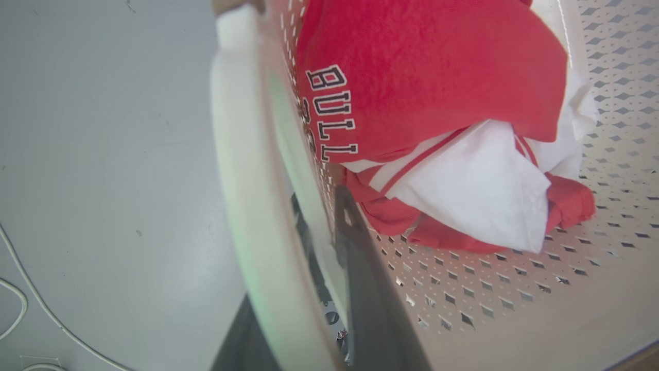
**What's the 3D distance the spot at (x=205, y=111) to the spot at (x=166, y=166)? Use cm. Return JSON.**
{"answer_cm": 12}

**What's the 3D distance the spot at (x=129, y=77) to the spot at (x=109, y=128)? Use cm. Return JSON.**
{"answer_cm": 10}

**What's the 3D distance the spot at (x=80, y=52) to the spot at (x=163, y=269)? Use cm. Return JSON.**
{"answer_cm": 41}

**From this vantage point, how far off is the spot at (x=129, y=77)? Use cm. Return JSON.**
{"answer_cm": 42}

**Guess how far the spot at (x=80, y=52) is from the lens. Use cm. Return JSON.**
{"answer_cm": 40}

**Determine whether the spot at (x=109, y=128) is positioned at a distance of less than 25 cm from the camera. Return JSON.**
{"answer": false}

